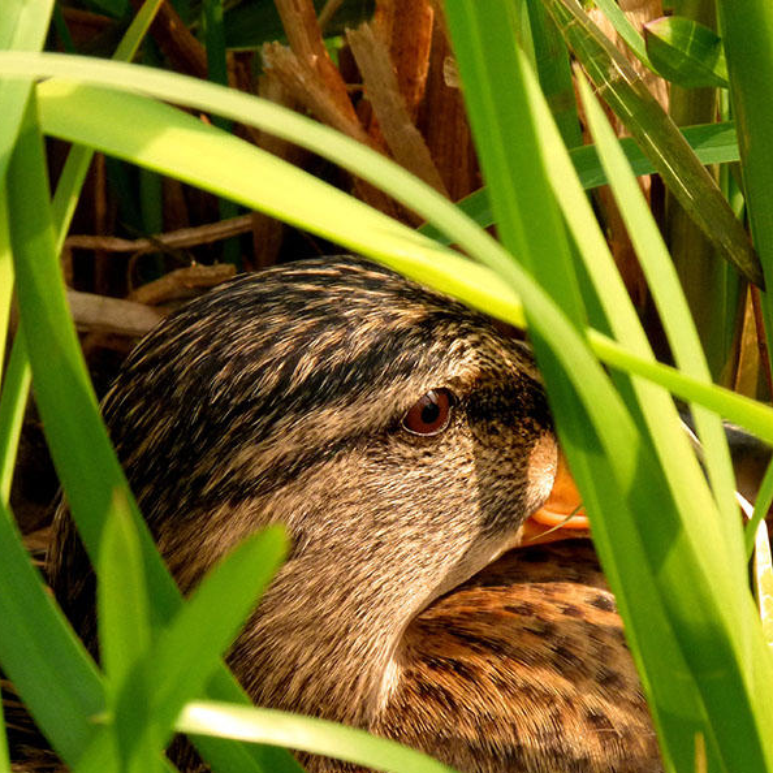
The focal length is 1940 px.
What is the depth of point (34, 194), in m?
0.301
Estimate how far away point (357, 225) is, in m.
0.279
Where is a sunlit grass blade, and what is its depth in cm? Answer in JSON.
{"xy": [674, 336], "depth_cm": 29.2}
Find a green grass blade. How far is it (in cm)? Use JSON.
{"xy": [9, 582], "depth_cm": 29.0}
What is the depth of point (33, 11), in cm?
30.1
